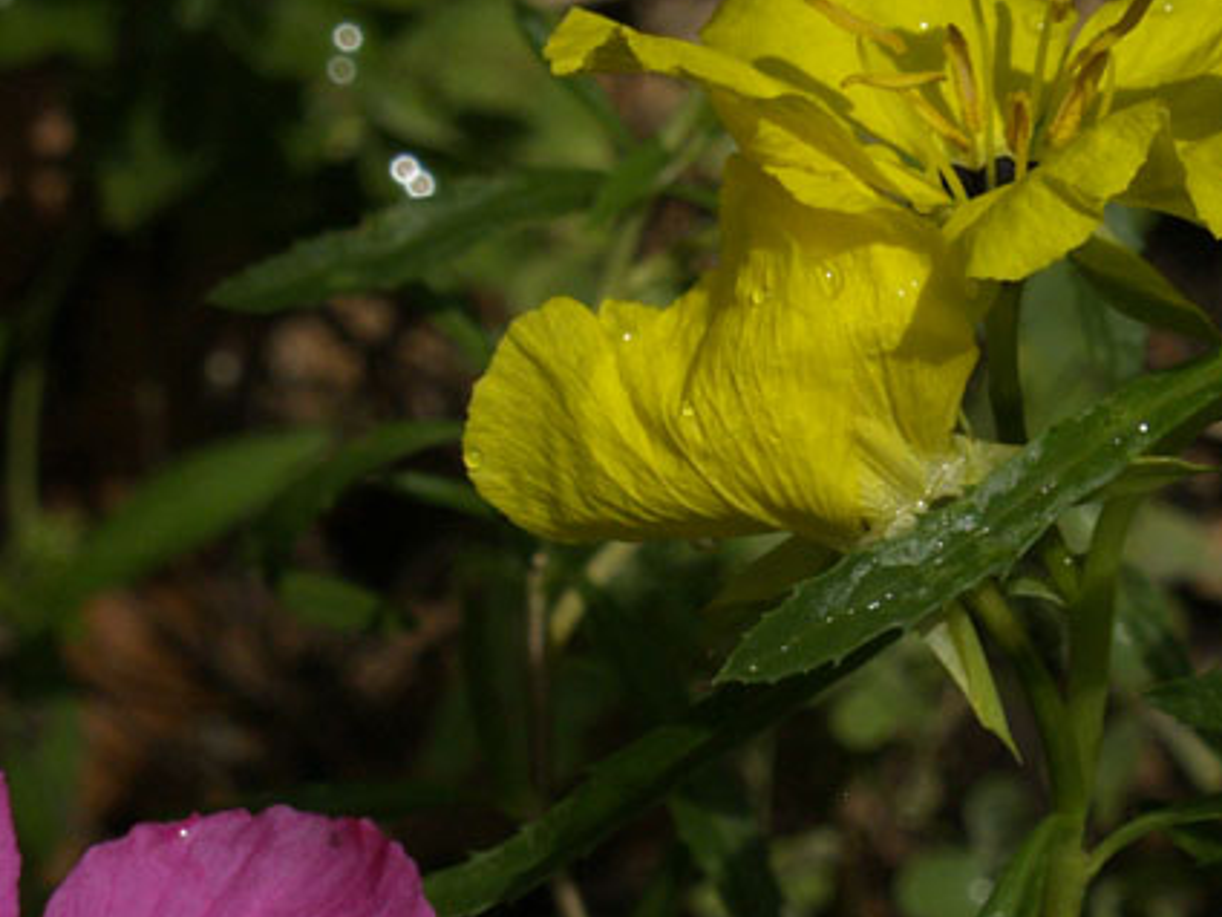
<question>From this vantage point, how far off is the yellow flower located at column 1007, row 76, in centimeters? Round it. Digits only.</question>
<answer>21</answer>
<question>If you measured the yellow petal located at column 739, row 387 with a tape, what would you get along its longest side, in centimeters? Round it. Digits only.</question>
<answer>3</answer>
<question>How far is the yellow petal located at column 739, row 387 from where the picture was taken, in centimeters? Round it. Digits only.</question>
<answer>19</answer>
